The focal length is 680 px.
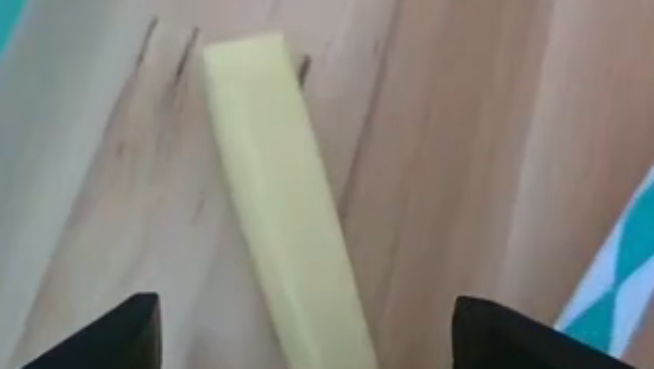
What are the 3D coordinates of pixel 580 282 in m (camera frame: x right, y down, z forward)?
(0.047, 0.018, 0.132)

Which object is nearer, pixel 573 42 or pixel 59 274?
pixel 59 274

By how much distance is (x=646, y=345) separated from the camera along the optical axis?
12.9 centimetres

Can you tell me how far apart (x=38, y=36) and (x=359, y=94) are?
2.84 inches

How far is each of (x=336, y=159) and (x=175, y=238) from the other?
36 millimetres

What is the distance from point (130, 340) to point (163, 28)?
0.278 feet

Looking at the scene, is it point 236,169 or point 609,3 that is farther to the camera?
point 609,3

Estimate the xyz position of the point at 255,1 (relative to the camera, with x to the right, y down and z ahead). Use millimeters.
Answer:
(-16, -41, 151)

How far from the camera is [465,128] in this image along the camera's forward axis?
0.467 feet

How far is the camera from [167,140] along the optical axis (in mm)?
138

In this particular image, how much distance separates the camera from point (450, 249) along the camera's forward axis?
5.24 inches

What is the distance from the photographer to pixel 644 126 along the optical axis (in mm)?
145

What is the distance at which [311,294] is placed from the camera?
123 millimetres

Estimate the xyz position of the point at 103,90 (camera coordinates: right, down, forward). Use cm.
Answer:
(-4.8, -2.0, 14.1)

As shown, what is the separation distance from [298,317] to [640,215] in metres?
0.069

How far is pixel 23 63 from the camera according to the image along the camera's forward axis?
0.466 feet

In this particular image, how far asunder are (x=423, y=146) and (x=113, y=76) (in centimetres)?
6.7

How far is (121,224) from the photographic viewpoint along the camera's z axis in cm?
13.1

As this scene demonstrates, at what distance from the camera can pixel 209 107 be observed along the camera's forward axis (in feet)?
0.459

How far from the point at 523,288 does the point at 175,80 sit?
3.21 inches

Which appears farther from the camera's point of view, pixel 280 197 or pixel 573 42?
pixel 573 42
